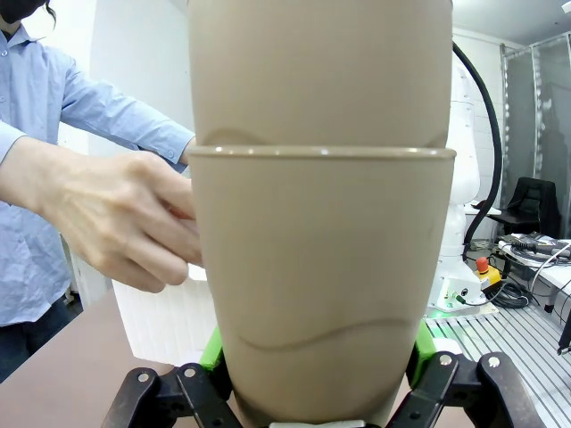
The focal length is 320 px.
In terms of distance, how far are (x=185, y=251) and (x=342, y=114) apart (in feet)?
0.55

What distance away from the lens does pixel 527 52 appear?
2.83 m

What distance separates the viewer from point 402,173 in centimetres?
6.4

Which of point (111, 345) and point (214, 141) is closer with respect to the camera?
point (214, 141)

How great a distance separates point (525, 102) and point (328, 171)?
4.49 m

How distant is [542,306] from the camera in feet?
2.40

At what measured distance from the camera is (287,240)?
69 mm

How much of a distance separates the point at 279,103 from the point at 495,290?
1021 millimetres

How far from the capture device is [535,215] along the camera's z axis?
228.3 cm

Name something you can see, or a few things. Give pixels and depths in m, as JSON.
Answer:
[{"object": "tan cup", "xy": [321, 295], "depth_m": 0.073}]

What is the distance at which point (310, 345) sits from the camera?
0.08 m

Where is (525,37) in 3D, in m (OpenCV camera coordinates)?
(3.064, -2.350, 2.820)

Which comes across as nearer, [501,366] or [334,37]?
[334,37]

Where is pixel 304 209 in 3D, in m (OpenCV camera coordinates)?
(0.004, -0.002, 0.066)

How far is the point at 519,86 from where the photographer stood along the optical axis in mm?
3159

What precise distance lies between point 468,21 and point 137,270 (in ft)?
14.51

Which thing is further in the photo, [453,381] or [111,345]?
[111,345]

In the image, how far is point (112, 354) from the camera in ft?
1.28
